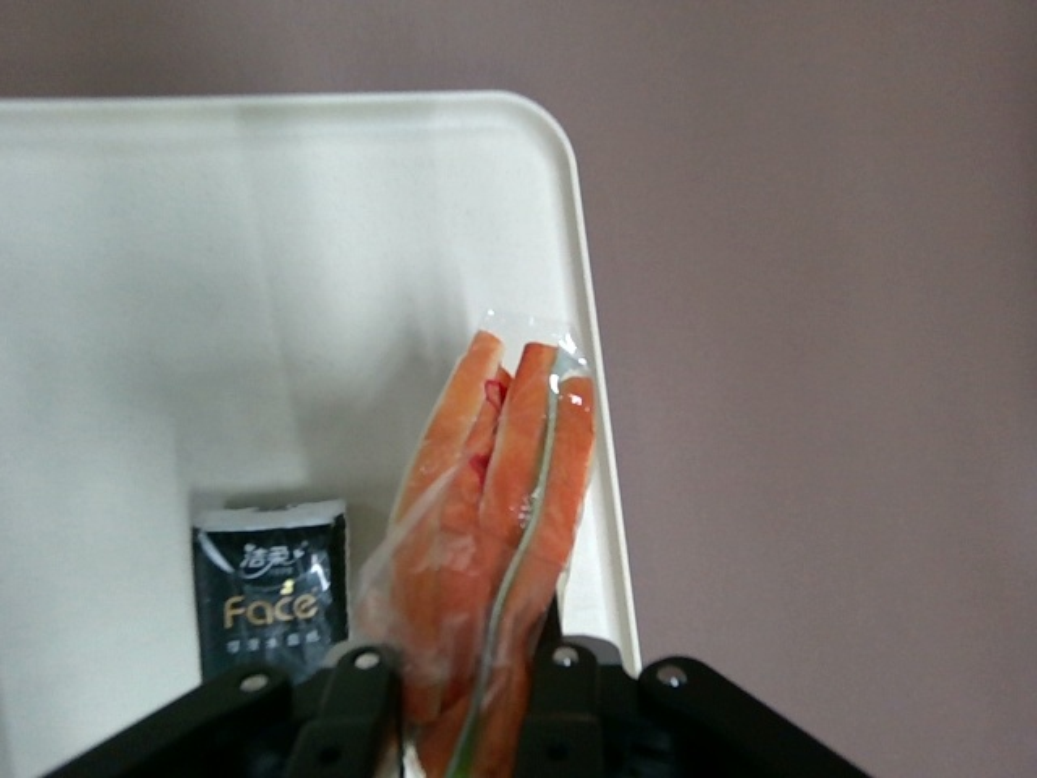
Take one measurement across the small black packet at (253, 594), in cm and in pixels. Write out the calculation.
True size ≈ 5.2 cm
Edges: (195, 599), (345, 588)
Size in the image = √((345 − 195)² + (599 − 588)²) = 150 px
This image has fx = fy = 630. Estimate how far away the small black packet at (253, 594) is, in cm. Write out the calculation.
Distance from the camera = focal length × true size / size in the image = 630 × 5.2 / 150 = 21.8 cm
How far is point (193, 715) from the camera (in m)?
0.094
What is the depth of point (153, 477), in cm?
24.2
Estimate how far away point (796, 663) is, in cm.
32.4
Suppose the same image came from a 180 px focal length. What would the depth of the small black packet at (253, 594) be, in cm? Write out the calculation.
Distance from the camera = focal length × true size / size in the image = 180 × 5.2 / 150 = 6.2 cm
